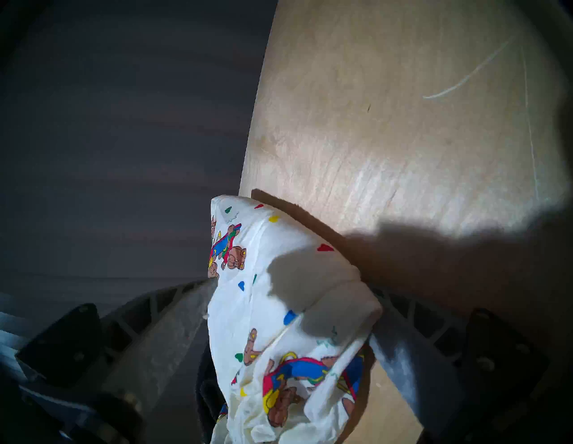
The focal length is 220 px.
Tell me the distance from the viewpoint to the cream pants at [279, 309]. 0.104 m
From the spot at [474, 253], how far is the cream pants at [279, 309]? 0.084 m
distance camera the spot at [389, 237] 0.100 m
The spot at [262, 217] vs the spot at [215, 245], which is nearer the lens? the spot at [262, 217]
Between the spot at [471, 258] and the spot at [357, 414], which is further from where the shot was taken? the spot at [357, 414]
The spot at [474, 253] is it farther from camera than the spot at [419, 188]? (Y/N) N
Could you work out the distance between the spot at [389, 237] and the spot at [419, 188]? 0.026 m
